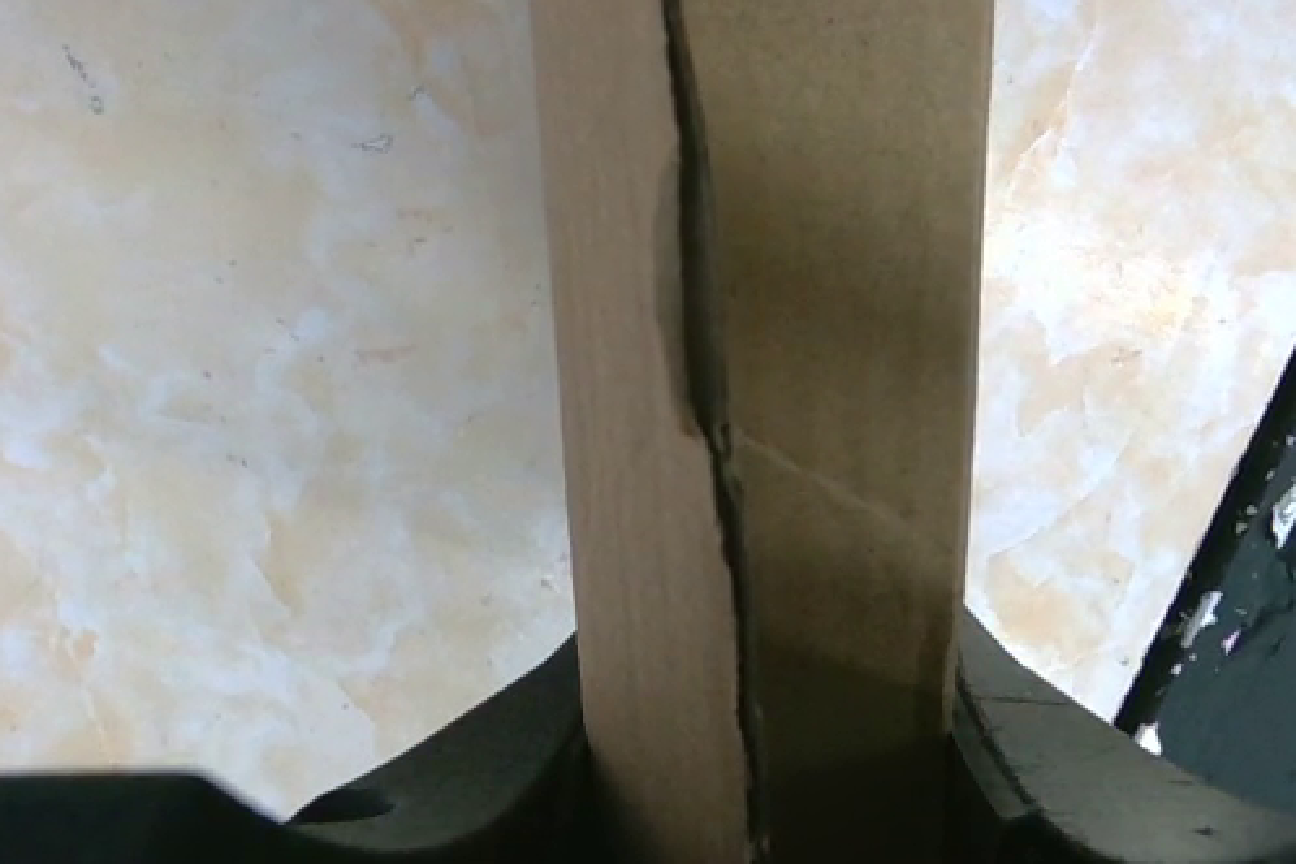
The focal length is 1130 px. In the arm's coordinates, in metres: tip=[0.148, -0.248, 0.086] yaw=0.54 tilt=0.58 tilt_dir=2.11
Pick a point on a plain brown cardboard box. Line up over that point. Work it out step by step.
Plain brown cardboard box: at (761, 71)
Going straight down, the gripper lands at: (783, 593)
Gap right in the image ~ -0.001 m
Gap up in the image ~ 0.064 m
Image right, in the arm's axes = (cos(yaw), sin(yaw)) = (cos(0.54), sin(0.54)) = (0.858, 0.514)
Image up, in the arm's axes = (-sin(yaw), cos(yaw)) = (-0.514, 0.858)
Move = gap right * image right + gap up * image up = -0.001 * (0.858, 0.514) + 0.064 * (-0.514, 0.858) = (-0.034, 0.054) m
Target = tip + move = (0.148, -0.248) + (-0.034, 0.054) = (0.114, -0.194) m
Length of the move = sqrt((-0.034)**2 + 0.054**2) = 0.064 m
Lined up already (within 0.02 m)? 0.064 >= 0.02, so no
